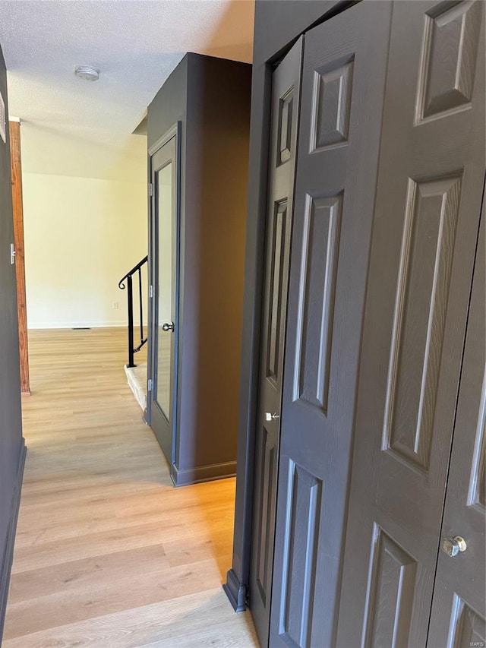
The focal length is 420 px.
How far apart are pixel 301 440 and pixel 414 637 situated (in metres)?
0.51

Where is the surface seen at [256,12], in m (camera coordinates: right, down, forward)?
(0.05, -1.07, 1.45)

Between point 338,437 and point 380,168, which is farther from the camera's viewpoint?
point 338,437

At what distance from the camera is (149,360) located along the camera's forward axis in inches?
134

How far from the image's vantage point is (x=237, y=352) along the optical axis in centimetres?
266

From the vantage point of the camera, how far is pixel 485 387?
0.75 m

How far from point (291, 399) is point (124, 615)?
1.20m

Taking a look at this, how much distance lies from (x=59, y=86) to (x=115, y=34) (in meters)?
0.97

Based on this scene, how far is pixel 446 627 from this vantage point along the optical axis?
84 cm

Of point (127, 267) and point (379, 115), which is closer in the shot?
point (379, 115)

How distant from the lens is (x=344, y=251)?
1.07 metres

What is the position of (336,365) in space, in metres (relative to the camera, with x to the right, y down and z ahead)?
(0.25, 0.11, 1.12)

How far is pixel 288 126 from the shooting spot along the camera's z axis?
1.31 m

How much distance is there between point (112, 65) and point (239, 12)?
94 cm

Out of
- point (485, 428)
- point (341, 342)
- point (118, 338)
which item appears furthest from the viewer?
point (118, 338)

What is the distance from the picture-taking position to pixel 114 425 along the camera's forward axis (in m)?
3.47

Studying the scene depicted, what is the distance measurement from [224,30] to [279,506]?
2056 mm

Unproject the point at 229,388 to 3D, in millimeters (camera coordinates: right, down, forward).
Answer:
(-84, 409, 2686)

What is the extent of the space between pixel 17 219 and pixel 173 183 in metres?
1.95

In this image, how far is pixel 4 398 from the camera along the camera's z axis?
2.05m

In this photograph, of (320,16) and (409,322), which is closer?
(409,322)

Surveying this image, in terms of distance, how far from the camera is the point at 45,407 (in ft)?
12.4

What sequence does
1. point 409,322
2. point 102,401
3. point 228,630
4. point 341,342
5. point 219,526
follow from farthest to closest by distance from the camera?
1. point 102,401
2. point 219,526
3. point 228,630
4. point 341,342
5. point 409,322
